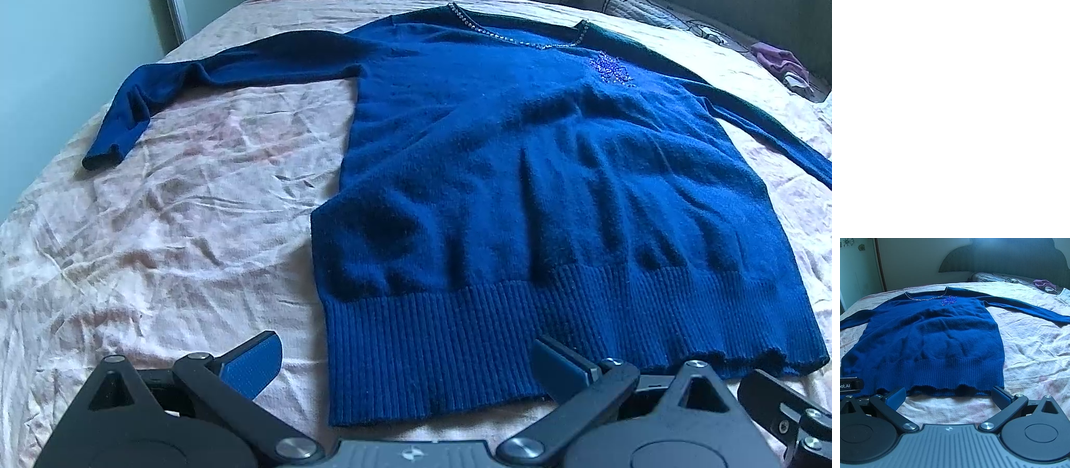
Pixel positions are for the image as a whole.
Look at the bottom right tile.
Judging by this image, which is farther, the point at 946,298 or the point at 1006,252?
the point at 1006,252

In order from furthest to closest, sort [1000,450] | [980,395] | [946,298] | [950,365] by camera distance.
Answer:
[946,298], [950,365], [980,395], [1000,450]

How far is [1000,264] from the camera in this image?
48.71 inches

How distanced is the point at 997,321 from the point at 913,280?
146.3 cm

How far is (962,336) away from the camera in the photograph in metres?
0.280

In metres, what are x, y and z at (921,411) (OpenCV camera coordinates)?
(-0.047, 0.084, 0.171)

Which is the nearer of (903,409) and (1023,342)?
(903,409)

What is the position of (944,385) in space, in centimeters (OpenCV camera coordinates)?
(-1.6, 5.0, 20.0)

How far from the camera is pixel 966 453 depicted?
39 mm

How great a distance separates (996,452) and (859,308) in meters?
0.814

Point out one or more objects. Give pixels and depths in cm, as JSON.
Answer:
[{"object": "bed", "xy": [1039, 347], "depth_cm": 26.2}]

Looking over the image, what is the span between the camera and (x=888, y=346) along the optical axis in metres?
0.278

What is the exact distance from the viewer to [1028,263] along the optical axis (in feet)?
3.852

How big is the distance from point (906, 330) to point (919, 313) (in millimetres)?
78

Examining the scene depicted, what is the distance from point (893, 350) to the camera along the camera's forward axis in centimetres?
25.2

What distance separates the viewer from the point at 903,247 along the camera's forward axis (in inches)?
43.14

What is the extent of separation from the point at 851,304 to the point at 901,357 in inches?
45.47

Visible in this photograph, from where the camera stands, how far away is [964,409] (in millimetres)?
172
